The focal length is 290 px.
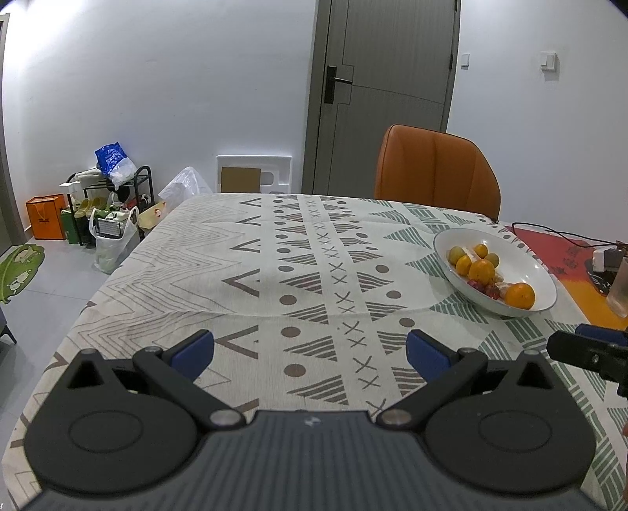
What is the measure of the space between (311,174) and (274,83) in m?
0.602

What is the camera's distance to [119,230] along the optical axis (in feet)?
4.444

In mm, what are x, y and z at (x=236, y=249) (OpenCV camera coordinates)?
(-101, -18, 386)

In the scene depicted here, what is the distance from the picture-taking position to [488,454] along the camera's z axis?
41 mm

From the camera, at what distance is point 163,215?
5.050ft

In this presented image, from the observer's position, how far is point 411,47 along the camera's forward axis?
4.311 ft

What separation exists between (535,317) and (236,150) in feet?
5.511

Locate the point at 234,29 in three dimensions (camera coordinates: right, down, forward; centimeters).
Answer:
(-43.6, -131.3, 121.5)

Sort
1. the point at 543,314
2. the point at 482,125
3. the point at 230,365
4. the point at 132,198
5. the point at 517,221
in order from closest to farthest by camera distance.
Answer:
the point at 230,365 < the point at 543,314 < the point at 517,221 < the point at 482,125 < the point at 132,198

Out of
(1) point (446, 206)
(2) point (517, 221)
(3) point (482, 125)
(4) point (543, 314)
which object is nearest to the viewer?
(4) point (543, 314)

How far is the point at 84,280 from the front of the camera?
133.4 cm

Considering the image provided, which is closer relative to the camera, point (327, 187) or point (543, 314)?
point (543, 314)

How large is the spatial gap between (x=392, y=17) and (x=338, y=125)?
2.611 ft

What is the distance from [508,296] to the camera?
0.996 ft

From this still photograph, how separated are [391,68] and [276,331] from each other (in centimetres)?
171.5

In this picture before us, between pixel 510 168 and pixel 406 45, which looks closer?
pixel 510 168

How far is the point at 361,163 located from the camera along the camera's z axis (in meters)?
1.701

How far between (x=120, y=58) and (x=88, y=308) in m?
1.864

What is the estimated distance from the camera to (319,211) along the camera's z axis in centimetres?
51.5

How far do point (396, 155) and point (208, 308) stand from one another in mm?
673

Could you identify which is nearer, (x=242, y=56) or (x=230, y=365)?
(x=230, y=365)

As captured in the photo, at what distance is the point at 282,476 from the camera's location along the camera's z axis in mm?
42

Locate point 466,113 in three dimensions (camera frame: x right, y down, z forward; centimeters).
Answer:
(89.2, -85.9, 135.4)
